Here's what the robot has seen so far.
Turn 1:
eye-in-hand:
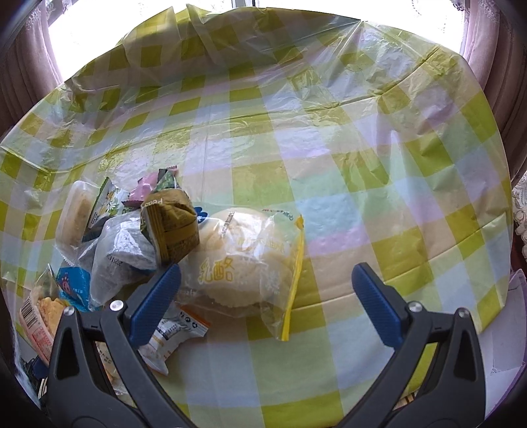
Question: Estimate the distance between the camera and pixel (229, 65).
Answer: 380 mm.

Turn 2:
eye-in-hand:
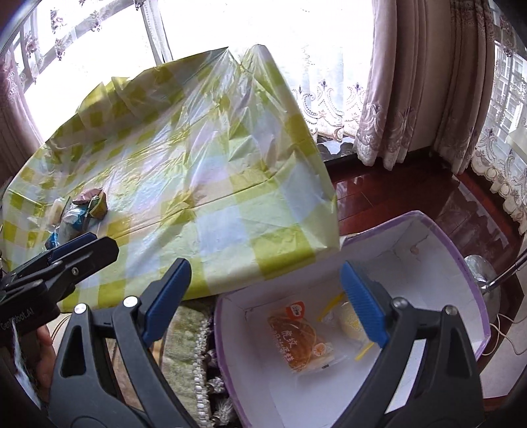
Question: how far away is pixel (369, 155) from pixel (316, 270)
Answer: 938 mm.

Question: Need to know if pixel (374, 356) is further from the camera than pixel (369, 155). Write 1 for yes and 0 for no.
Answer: 0

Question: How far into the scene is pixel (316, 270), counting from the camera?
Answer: 259 mm.

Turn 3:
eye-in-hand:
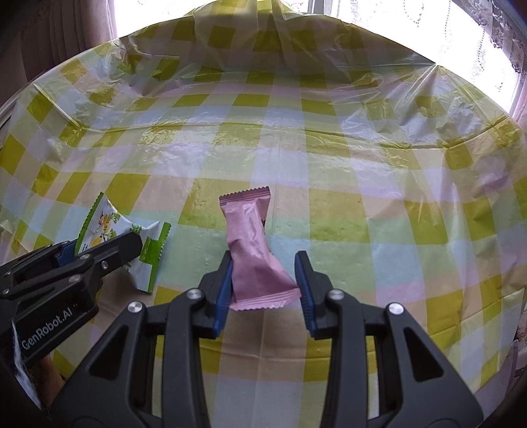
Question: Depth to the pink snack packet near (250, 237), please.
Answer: 111 mm.

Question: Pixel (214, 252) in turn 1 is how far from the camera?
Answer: 113 mm.

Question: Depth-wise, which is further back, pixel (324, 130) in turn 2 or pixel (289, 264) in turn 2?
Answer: Pixel (324, 130) in turn 2.

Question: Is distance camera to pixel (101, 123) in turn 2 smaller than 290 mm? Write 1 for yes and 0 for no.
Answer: 0

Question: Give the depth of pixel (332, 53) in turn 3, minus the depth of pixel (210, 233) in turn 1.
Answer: 203 mm.

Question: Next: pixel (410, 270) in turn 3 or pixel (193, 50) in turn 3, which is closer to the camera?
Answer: Pixel (410, 270) in turn 3.

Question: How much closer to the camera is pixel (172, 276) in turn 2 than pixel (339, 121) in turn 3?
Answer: 188 mm.

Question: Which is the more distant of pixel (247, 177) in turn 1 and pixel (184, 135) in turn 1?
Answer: Pixel (184, 135) in turn 1.

